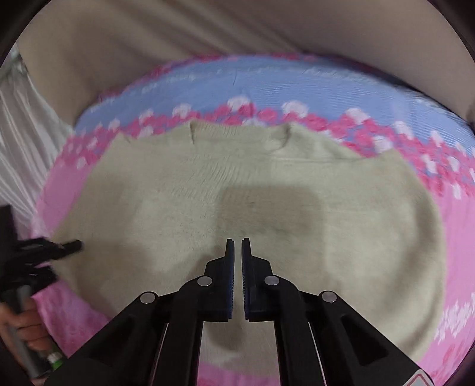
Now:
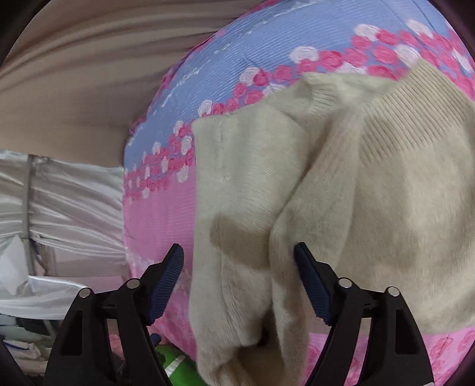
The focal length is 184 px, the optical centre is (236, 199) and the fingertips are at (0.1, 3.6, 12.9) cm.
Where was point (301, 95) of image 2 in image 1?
[276, 137]
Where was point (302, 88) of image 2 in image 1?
[279, 132]
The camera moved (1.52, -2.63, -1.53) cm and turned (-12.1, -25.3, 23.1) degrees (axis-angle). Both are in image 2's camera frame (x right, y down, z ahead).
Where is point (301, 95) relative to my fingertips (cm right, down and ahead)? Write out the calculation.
In image 1: (276, 137)
Lens distortion: too large to triangulate
Estimated depth: about 14.9 cm
Right of the camera: about 6.4 cm
Down from the camera: about -10.2 cm
Offset = (right, down, depth) - fingertips = (6.4, -10.2, 14.9) - (0.1, 3.6, 12.9) = (6.3, -13.8, 2.0) cm
Would closing now pinch that exact spot? no
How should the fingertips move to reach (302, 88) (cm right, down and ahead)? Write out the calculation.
In image 1: (279, 132)
Lens distortion: too large to triangulate
Estimated depth: about 14.6 cm
Right of the camera: about 6.4 cm
Down from the camera: about -10.8 cm
Offset = (right, down, depth) - fingertips = (6.4, -10.8, 14.6) - (0.1, 3.6, 12.9) = (6.3, -14.4, 1.7) cm
Would closing now pinch that exact spot? no
